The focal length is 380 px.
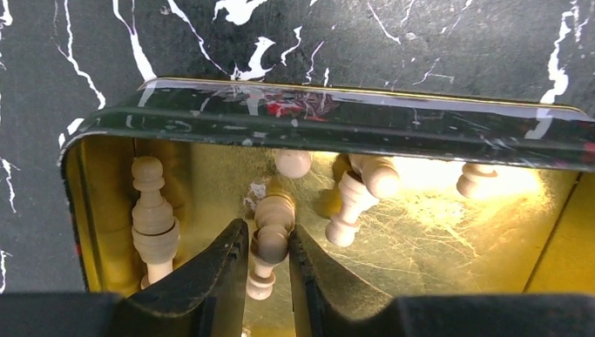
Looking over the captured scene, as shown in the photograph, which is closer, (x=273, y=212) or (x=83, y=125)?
(x=83, y=125)

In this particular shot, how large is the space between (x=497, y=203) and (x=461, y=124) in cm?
6.0

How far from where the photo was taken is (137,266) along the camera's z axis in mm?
146

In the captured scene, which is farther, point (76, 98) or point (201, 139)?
point (76, 98)

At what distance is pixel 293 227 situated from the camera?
0.142m

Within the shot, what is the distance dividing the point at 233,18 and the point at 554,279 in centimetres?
16.0

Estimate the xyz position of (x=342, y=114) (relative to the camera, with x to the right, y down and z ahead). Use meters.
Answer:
(0.012, -0.015, 0.107)

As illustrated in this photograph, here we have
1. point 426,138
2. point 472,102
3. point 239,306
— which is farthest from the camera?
point 472,102

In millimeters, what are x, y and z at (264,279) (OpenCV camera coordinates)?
(-13, 44, 148)

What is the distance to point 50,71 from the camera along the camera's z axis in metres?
0.131

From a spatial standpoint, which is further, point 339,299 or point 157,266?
point 157,266

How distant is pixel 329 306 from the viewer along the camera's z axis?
67 mm

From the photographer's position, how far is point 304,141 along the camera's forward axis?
0.293ft

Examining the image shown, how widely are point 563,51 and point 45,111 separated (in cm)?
18.6

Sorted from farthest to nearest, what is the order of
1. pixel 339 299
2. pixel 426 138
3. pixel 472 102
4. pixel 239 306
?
1. pixel 472 102
2. pixel 239 306
3. pixel 426 138
4. pixel 339 299

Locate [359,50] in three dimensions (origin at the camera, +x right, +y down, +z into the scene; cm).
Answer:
(2.1, -4.0, 13.2)

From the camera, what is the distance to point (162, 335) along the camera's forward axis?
0.043 m

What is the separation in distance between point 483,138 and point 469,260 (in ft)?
0.278

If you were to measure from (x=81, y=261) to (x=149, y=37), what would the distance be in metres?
0.077

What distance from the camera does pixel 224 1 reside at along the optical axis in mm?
124

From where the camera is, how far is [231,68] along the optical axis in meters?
0.133

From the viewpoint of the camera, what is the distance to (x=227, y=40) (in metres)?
0.129

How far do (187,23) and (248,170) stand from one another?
5.6 centimetres
